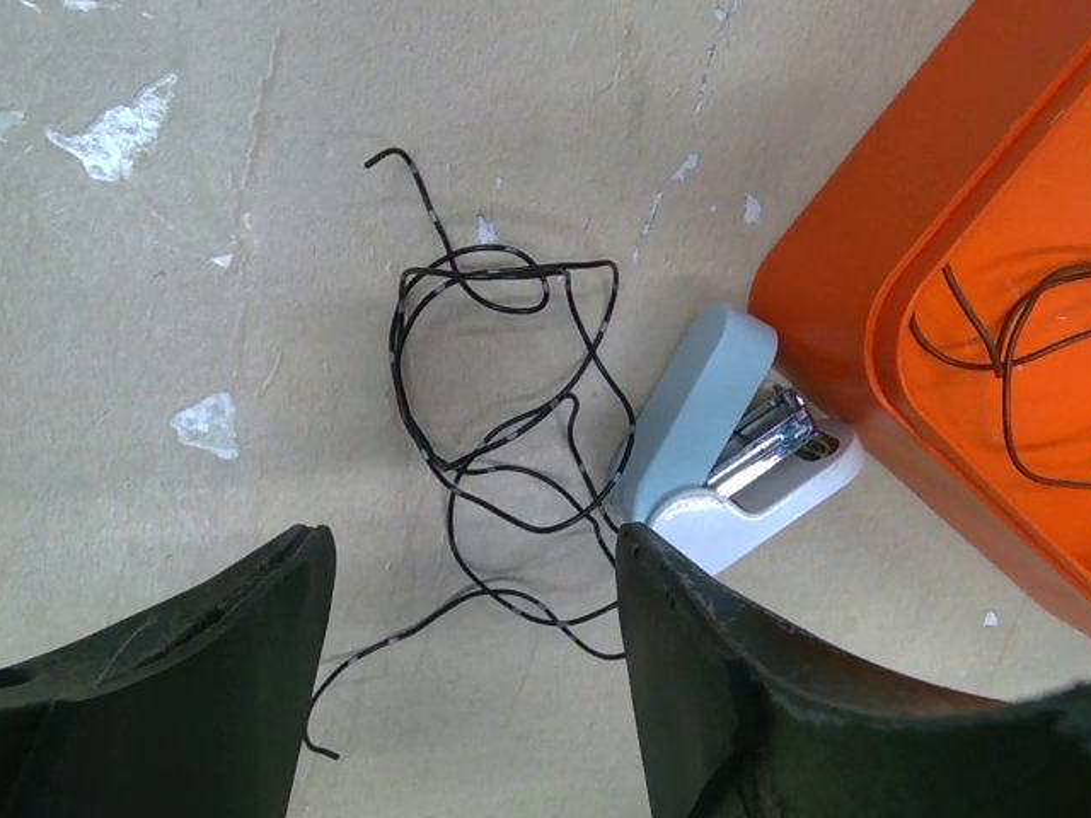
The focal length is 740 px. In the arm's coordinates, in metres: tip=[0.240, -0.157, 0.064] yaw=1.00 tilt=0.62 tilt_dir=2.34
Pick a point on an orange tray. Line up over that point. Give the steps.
Orange tray: at (984, 186)
Where the gripper would land: (448, 464)
Gap right in the picture: about 0.102 m
Gap up in the picture: about 0.070 m
Picture right, in the arm's axes = (cos(yaw), sin(yaw)) = (cos(1.00), sin(1.00)) = (0.540, 0.841)
Picture up, in the arm's axes = (-sin(yaw), cos(yaw)) = (-0.841, 0.540)
Move = gap right * picture right + gap up * picture up = 0.102 * (0.540, 0.841) + 0.070 * (-0.841, 0.540) = (-0.004, 0.124) m
Goal = tip + move = (0.240, -0.157) + (-0.004, 0.124) = (0.236, -0.033) m
Length of the move = sqrt((-0.004)^2 + 0.124^2) = 0.124 m
Lined up already (within 0.02 m)? 0.124 >= 0.02, so no
